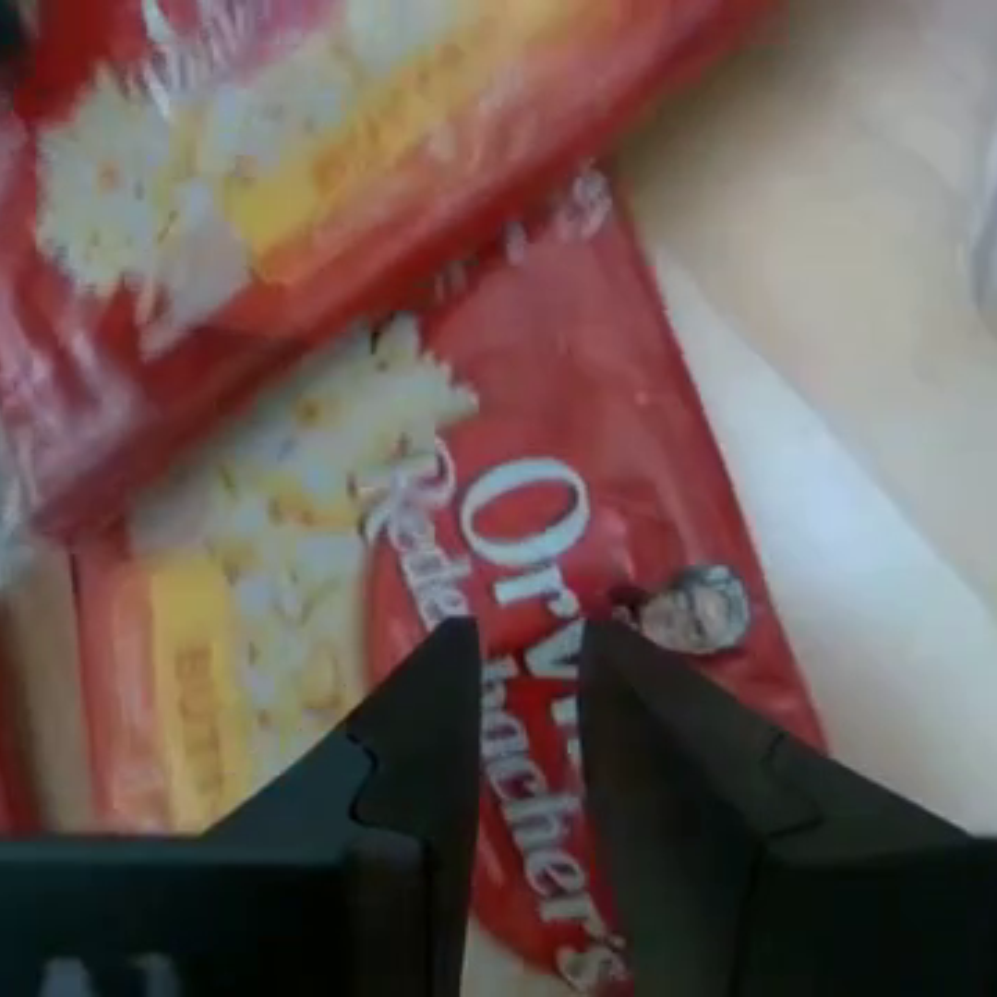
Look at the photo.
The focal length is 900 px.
In my own camera frame, to point at the red popcorn bag at (469, 472) I have to go up.
The left-right offset of the red popcorn bag at (469, 472) with respect to the end effector is 7 mm to the left.
The approach-axis offset between the TCP and the red popcorn bag at (469, 472) is 19 mm.
